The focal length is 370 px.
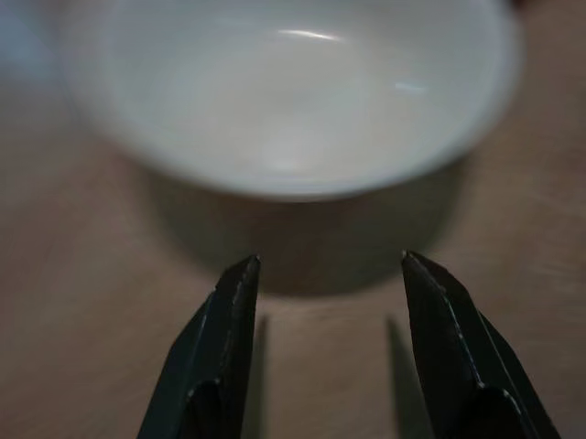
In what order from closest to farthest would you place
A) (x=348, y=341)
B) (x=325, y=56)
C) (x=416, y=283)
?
(x=416, y=283), (x=348, y=341), (x=325, y=56)

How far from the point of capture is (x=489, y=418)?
6.6cm

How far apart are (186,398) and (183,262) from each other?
8.0 cm

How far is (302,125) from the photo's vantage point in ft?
0.53

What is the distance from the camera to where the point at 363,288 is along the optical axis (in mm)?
133

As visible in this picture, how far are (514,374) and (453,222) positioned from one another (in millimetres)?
87

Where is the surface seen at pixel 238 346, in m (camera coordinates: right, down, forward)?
(-0.012, 0.026, 0.077)

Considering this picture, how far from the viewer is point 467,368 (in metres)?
0.07

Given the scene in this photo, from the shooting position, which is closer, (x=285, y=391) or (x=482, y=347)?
(x=482, y=347)

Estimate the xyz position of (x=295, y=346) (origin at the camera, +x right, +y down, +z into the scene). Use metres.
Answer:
(0.000, 0.042, 0.124)

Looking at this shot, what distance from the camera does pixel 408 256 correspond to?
0.10m

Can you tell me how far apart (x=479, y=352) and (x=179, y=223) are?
0.369 feet

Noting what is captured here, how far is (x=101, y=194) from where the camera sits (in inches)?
5.95

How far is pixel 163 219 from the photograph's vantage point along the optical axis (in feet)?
0.48

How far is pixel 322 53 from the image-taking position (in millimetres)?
179

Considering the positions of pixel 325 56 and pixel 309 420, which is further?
pixel 325 56

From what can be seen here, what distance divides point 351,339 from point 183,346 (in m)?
0.07

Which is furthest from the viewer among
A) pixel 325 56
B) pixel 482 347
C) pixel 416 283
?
pixel 325 56

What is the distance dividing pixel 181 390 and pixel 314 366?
6.5 cm

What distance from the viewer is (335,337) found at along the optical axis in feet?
0.41

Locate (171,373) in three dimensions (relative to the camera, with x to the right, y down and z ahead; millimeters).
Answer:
(-22, 28, 67)
